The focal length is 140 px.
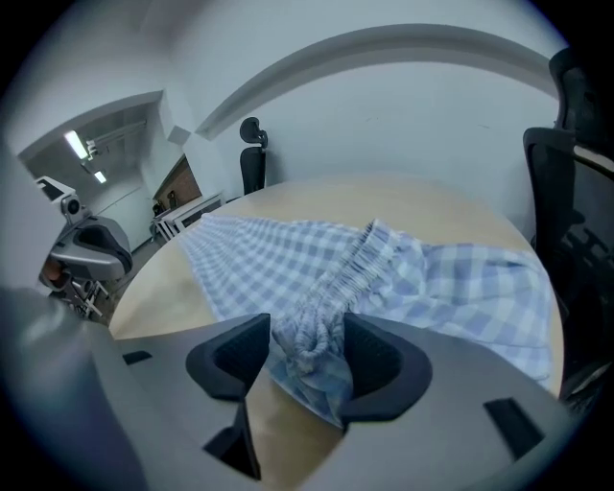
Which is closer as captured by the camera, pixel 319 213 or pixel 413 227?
pixel 413 227

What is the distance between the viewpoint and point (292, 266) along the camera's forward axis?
0.460 ft

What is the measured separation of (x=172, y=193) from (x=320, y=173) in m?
3.72

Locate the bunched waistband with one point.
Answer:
(322, 292)

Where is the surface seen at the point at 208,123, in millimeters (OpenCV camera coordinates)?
(-949, -1195, 1042)

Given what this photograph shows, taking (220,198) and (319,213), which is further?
(220,198)

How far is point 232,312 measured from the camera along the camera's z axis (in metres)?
0.14

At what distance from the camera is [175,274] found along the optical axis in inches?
9.25

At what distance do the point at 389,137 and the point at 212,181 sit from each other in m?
1.72

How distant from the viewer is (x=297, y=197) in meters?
0.43

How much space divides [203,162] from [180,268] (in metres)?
1.65

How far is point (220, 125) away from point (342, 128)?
121.5 cm

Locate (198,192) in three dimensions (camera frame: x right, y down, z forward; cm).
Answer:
(-178.9, -86.1, 206.8)

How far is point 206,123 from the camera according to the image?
1.02 metres

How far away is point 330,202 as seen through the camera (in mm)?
332

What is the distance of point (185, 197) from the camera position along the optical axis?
2.42 metres

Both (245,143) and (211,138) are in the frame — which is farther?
(211,138)

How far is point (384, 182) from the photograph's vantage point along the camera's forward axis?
15.29 inches
